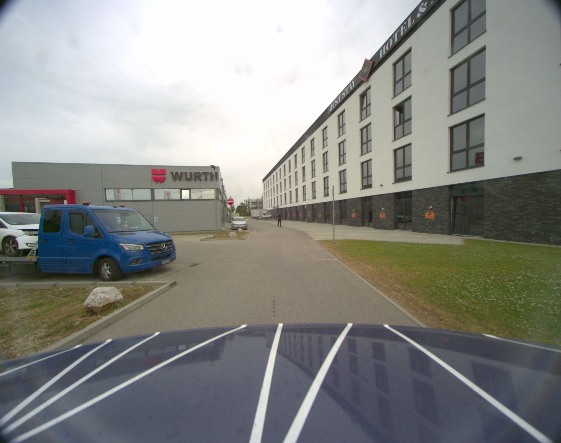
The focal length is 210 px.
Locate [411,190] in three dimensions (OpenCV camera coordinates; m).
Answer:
(9.02, -2.13, 14.06)

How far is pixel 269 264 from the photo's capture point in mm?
7513

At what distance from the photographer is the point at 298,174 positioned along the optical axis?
1473 inches

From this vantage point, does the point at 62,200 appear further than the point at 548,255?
Yes

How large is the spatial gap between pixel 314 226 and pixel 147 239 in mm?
19168

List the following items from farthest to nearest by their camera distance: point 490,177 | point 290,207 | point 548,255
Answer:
point 290,207, point 490,177, point 548,255

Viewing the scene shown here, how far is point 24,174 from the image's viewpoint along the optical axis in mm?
17358

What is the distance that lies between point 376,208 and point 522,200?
29.5ft

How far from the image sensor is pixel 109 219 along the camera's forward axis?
20.2 ft

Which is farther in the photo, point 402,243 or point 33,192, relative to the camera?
point 33,192

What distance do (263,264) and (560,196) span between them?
11439 mm

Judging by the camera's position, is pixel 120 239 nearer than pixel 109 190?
Yes

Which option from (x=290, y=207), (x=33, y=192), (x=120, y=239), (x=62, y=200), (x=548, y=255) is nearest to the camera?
(x=120, y=239)

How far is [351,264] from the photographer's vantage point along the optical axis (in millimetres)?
6911

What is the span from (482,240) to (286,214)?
38.4 m

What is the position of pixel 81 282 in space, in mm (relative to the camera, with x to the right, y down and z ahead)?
(-6071, 1878, 6300)

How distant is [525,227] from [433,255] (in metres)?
5.07

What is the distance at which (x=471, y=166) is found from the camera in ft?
35.5

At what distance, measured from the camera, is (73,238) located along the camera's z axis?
225 inches

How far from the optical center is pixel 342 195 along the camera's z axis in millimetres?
22846

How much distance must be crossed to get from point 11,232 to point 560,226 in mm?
18804

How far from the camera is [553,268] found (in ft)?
17.6

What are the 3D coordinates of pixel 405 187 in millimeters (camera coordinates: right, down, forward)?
(8898, -2437, 14513)
